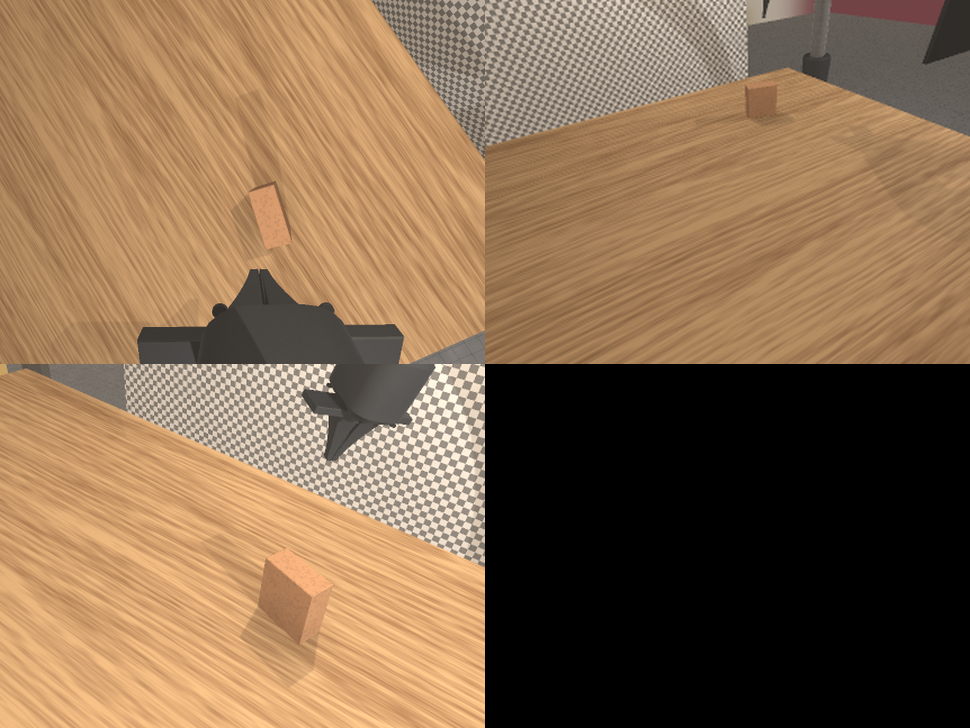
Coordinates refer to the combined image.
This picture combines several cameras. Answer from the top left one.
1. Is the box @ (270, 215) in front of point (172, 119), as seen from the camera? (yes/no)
Yes.
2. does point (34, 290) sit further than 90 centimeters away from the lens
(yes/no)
No.
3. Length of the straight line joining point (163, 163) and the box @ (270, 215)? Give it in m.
Around 0.183 meters.
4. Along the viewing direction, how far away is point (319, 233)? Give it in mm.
The camera is 317 millimeters from point (319, 233).
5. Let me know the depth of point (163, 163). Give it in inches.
It's roughly 13.7 inches from the lens.
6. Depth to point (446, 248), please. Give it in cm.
Somewhere near 29.3 centimeters.
